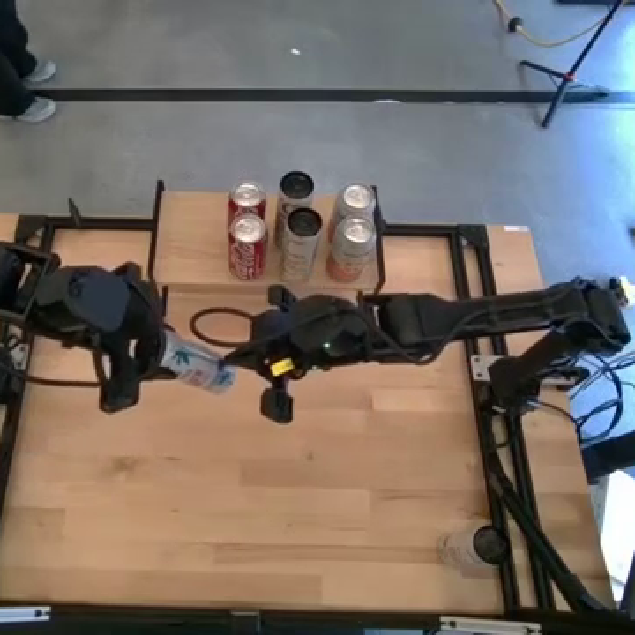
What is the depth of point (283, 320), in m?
0.68
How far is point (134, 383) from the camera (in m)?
0.62
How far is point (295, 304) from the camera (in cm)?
77.1
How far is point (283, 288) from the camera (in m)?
0.75
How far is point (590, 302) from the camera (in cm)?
68.5
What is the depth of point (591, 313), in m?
0.68
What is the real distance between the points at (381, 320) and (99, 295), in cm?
32.8
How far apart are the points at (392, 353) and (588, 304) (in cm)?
26.9
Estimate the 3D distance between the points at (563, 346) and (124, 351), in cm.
57.1
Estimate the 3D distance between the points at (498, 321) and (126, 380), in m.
0.42
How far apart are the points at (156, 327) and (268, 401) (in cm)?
17.1
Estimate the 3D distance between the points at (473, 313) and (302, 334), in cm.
20.4
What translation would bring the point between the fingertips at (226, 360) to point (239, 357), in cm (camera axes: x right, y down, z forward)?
1.7, -0.6, -2.2
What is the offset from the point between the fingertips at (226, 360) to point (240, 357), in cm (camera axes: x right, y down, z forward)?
2.0, -0.7, -2.4
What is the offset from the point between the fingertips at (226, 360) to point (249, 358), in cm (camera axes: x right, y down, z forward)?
3.1, -0.5, -3.7
